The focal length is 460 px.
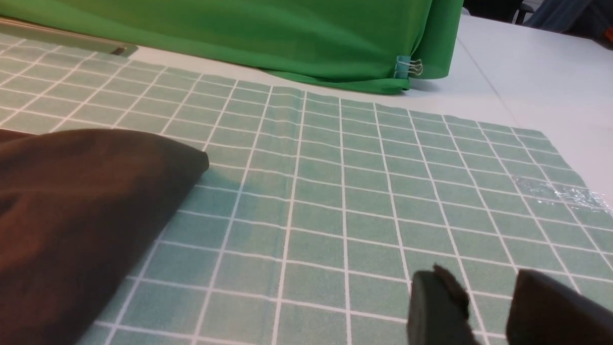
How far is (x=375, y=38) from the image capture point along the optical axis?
57.1 centimetres

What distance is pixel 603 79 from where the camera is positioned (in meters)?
0.782

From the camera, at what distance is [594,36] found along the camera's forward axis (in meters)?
1.043

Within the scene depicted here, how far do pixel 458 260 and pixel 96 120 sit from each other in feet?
1.140

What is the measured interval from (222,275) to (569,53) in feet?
2.861

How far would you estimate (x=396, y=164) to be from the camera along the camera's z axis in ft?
1.463

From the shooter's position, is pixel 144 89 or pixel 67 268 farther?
pixel 144 89

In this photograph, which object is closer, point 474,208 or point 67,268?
point 67,268

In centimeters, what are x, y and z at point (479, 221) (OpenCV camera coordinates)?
(14.6, 4.2, 39.0)

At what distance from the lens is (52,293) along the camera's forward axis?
0.776 feet

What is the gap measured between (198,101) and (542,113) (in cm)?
44.7

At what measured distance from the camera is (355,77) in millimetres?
597

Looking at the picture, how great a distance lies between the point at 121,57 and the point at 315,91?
239 millimetres

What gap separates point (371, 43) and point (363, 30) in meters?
0.020

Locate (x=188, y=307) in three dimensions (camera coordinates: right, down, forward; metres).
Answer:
(-0.071, 0.081, 0.272)

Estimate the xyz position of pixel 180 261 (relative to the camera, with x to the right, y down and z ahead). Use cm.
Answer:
(-8.4, 5.9, 30.2)

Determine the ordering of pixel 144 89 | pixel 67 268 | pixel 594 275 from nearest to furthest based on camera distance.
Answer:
pixel 67 268, pixel 594 275, pixel 144 89

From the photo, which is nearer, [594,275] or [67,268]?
[67,268]

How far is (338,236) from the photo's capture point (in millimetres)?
346

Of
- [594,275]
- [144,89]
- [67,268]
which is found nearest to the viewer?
[67,268]

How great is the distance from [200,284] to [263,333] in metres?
0.054

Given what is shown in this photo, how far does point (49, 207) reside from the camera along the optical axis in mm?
270

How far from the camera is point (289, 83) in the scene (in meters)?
0.577
